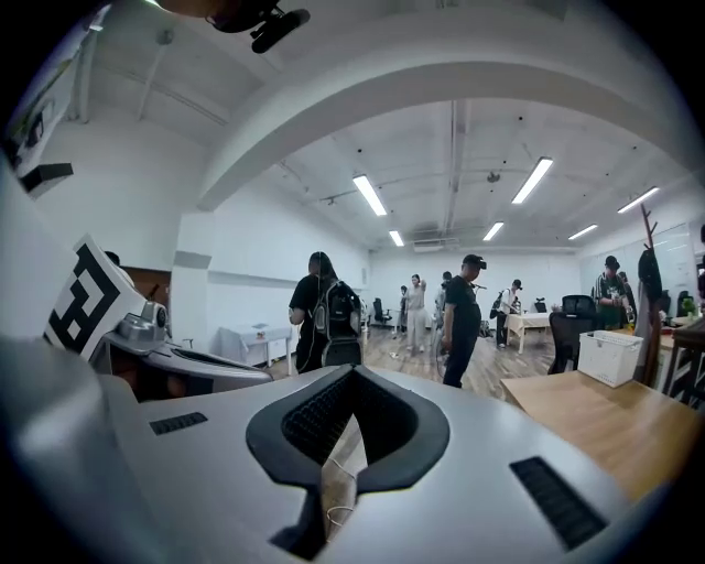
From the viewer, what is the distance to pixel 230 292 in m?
1.905

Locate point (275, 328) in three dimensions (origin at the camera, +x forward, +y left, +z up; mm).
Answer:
(2013, 1031, -588)

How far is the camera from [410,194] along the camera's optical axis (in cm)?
321.4

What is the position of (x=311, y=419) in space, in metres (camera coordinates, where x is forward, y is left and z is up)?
(0.067, 0.022, -0.067)

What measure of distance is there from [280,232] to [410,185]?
8.573ft

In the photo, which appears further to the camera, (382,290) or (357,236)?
(382,290)

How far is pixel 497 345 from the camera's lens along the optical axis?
305.1cm

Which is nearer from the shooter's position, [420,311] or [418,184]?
[418,184]

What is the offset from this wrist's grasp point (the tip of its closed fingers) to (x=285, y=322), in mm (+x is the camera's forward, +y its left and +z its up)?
(2678, 1218, -629)

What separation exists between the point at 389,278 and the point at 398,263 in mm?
595

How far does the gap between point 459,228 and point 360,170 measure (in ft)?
13.149

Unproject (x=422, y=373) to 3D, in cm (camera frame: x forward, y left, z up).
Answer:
(227.0, -104.1, -138.8)

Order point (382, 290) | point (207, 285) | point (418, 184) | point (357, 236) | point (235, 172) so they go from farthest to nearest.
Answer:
point (382, 290)
point (357, 236)
point (418, 184)
point (207, 285)
point (235, 172)

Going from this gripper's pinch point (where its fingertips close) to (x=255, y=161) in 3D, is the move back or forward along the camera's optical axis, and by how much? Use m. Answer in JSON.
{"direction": "forward", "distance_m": 0.781}

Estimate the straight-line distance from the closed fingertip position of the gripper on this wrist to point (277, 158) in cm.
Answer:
130.4

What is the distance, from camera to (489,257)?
4271 mm

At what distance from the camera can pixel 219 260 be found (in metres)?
1.703

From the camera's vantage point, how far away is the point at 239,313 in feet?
6.620

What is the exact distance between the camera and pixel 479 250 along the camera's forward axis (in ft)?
14.491

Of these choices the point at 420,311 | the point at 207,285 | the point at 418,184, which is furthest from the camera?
the point at 420,311

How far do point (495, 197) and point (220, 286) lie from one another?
18.202ft

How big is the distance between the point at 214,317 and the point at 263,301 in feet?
2.594

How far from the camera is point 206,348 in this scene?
1.451 m

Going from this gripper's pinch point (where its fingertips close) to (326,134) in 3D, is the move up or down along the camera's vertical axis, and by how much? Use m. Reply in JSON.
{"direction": "up", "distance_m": 0.915}

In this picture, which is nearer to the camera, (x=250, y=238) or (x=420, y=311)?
(x=250, y=238)

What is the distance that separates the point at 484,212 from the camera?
360.9cm

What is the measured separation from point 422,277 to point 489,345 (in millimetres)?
2902
